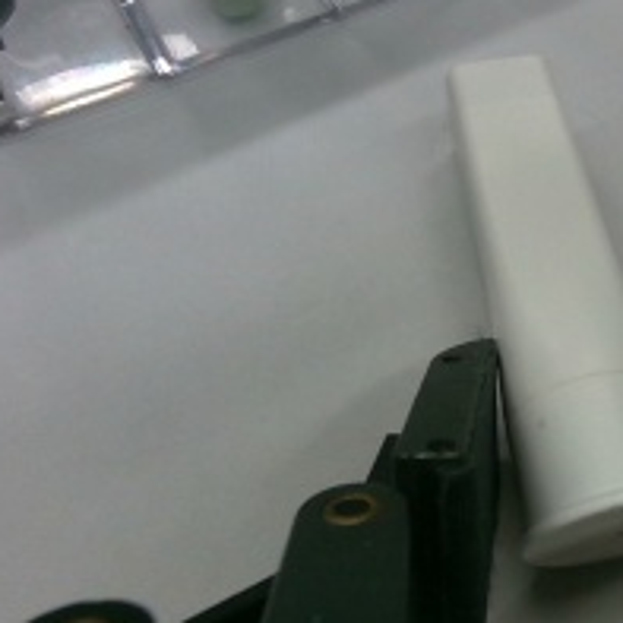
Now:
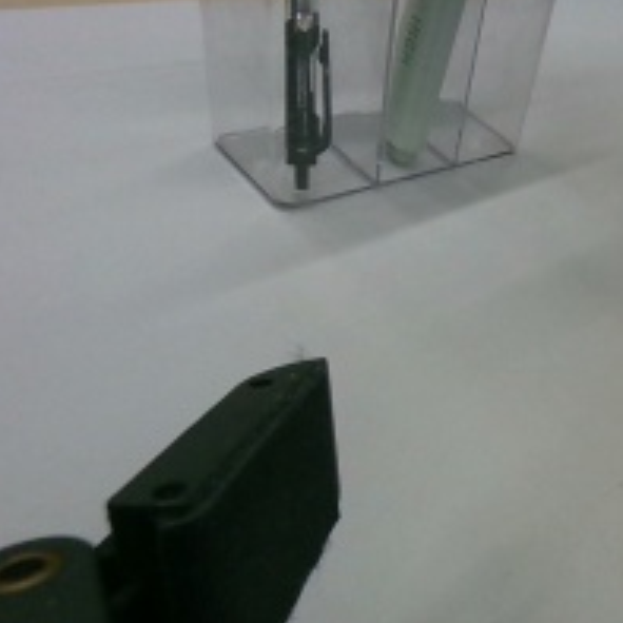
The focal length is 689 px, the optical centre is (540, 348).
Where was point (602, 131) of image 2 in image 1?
out of view
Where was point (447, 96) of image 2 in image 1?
out of view
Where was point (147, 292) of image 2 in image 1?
out of view
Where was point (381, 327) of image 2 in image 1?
[24, 429]
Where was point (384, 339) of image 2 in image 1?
[17, 463]
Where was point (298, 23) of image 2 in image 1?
out of view
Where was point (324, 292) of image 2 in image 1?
out of view
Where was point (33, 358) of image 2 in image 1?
out of view
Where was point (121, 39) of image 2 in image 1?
out of view
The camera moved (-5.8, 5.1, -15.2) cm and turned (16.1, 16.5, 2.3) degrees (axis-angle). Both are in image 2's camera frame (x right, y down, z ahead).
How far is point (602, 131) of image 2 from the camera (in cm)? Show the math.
Match in image 1: out of view, so can't triangulate
Estimated depth: about 37.8 cm
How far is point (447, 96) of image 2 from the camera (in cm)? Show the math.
Match in image 1: out of view, so can't triangulate
Estimated depth: about 27.8 cm
